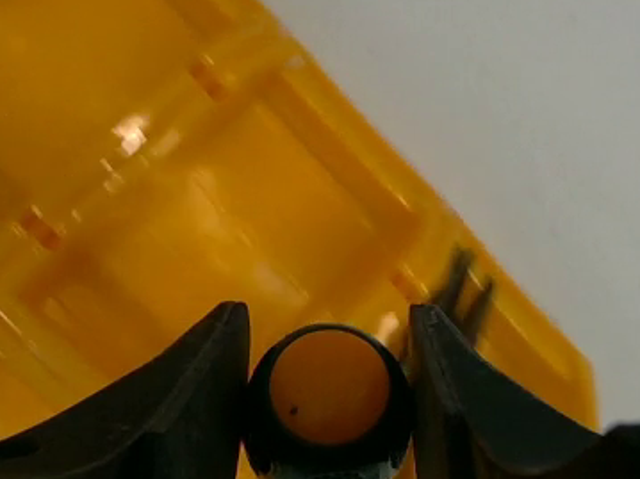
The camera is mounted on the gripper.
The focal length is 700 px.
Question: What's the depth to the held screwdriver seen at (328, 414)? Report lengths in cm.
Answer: The depth is 11.8cm.

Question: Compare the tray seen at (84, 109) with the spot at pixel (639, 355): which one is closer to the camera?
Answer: Closer: the tray seen at (84, 109)

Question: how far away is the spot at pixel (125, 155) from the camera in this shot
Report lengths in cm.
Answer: Somewhere near 28.0cm.

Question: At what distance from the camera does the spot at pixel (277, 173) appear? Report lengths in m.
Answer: Roughly 0.365m from the viewpoint.

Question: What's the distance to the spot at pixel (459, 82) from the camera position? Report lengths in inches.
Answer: The depth is 15.6in.

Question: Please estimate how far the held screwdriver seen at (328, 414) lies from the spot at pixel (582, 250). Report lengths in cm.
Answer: Somewhere around 32.8cm.

